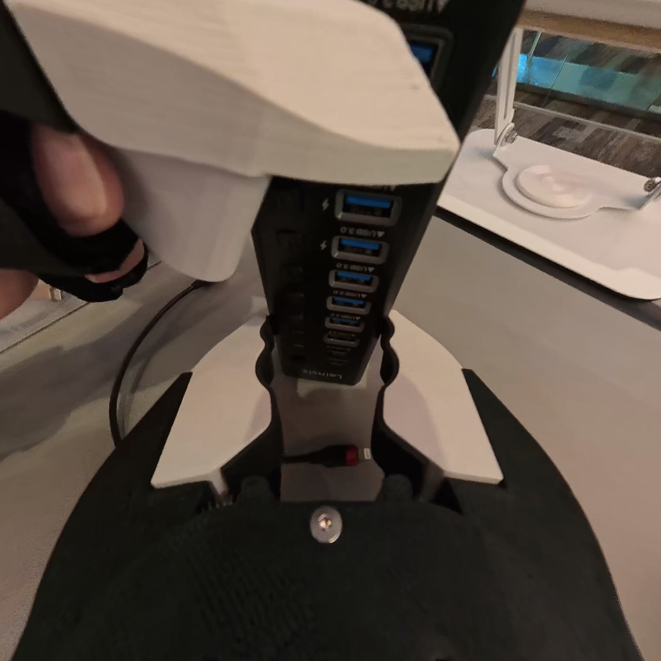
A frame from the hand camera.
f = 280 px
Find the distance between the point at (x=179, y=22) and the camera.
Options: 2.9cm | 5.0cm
2.9cm
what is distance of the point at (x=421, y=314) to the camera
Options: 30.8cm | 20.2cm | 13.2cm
20.2cm
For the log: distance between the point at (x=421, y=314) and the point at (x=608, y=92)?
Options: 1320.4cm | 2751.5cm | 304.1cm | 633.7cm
304.1cm
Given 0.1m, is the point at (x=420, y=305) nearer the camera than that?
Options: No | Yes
No
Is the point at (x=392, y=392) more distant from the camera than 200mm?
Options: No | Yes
No
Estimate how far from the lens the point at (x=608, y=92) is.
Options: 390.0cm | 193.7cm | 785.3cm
193.7cm
